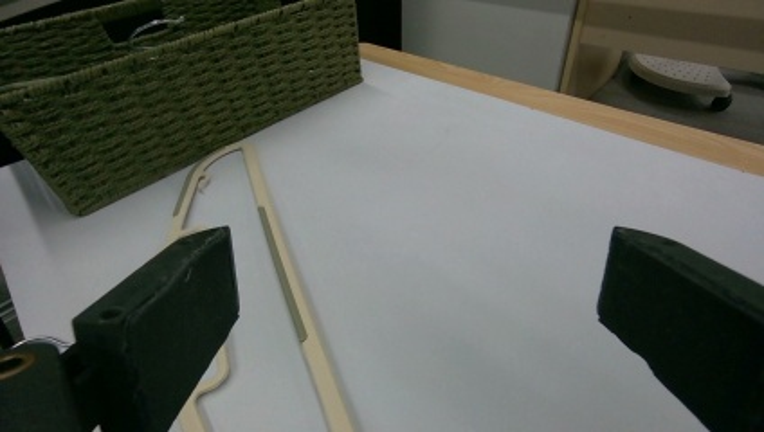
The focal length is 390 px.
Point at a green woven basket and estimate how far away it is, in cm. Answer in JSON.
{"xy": [110, 125], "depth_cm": 35.8}
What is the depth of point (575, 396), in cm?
21.3
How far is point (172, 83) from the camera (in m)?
0.378
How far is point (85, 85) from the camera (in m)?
0.332
